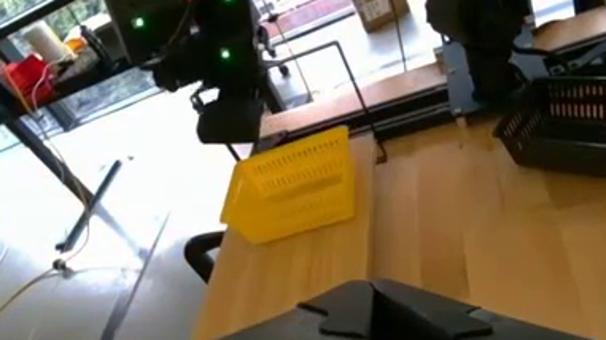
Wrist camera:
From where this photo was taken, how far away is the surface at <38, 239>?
Roughly 273.6 cm.
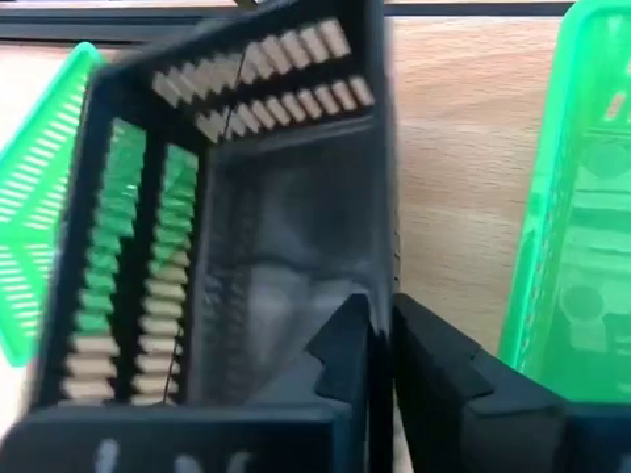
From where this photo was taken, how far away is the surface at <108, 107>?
Roughly 15.9 cm.
